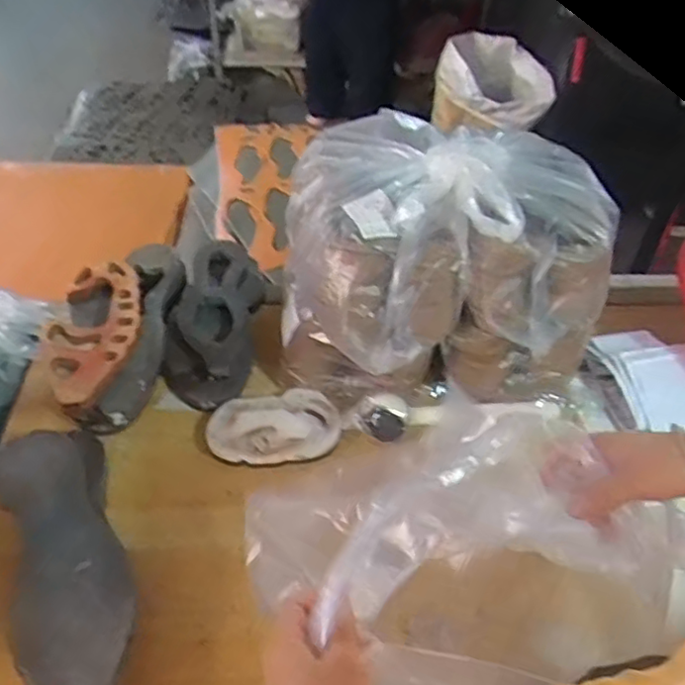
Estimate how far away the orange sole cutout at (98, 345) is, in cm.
76.2
